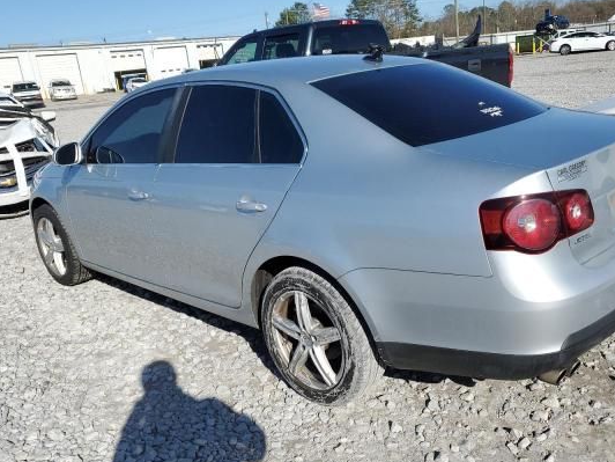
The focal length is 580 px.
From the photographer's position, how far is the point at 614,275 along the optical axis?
2.32 meters

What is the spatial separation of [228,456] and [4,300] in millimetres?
3112

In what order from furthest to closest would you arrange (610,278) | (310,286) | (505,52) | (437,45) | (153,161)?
(437,45), (505,52), (153,161), (310,286), (610,278)

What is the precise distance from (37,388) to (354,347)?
1.98 m

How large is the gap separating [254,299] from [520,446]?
147 centimetres

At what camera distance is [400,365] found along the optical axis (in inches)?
102

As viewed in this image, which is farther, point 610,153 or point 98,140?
point 98,140

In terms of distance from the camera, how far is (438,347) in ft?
7.91

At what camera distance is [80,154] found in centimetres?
430

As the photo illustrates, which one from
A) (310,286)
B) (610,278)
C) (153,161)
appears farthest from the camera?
(153,161)

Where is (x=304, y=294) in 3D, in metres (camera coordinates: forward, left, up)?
(2.81, 0.01, -0.30)

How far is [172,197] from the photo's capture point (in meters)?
3.42

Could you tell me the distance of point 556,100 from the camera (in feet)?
44.1

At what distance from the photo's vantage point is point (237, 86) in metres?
3.27

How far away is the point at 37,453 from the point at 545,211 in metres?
2.57

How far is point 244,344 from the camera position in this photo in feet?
12.3

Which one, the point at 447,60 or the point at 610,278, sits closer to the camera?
the point at 610,278

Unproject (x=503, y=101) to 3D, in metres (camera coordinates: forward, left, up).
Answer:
(3.14, -1.07, 0.71)

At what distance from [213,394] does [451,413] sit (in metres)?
1.28

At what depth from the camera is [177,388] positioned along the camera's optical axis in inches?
131

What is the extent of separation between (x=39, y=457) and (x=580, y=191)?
2706 mm

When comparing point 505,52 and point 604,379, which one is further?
point 505,52

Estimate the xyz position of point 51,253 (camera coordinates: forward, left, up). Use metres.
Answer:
(5.06, 2.17, -0.18)
